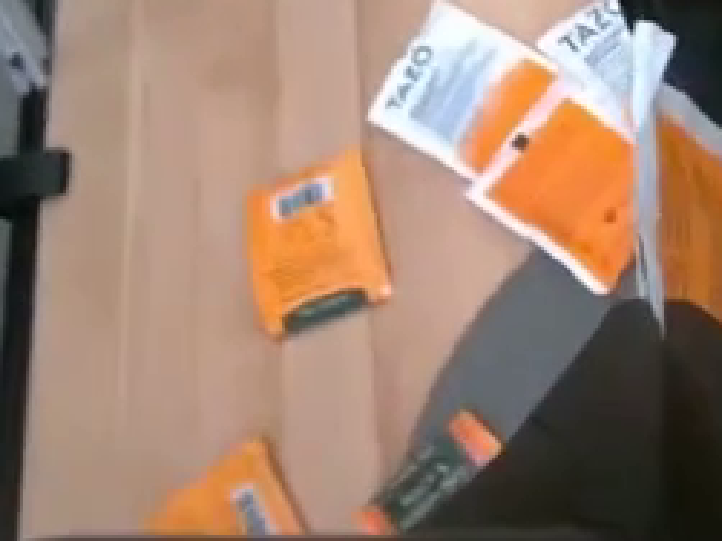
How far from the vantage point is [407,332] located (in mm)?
414

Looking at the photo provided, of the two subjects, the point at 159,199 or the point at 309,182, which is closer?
the point at 309,182

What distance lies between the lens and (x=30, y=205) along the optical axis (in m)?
0.55

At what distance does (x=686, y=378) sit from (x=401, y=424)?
33.0 cm

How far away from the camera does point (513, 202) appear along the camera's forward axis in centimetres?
39.3

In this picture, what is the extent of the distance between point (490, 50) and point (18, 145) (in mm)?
287

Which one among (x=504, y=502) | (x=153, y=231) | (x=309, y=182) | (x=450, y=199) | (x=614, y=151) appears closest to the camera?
(x=504, y=502)

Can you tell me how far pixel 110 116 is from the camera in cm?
53.7

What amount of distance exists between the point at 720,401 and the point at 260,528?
370mm

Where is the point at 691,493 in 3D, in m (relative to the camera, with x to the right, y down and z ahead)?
(0.029, 0.020, 0.081)

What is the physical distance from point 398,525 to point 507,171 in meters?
0.15

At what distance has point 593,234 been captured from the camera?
0.37 meters

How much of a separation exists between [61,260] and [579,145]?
0.29 m

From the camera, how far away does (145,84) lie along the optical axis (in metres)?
0.53

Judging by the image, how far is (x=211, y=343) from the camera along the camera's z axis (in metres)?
0.47

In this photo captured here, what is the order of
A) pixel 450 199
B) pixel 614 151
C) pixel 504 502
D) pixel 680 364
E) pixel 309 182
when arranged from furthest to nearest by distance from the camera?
pixel 309 182 > pixel 450 199 > pixel 614 151 > pixel 680 364 > pixel 504 502

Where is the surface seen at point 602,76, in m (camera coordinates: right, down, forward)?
(0.103, -0.083, 0.385)

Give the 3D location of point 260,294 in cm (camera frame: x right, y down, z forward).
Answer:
(-4.3, 1.0, 45.3)

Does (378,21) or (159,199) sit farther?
(159,199)

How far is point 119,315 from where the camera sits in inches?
19.70

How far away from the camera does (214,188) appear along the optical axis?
0.49 metres

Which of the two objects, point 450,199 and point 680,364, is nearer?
point 680,364

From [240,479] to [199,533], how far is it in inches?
1.14
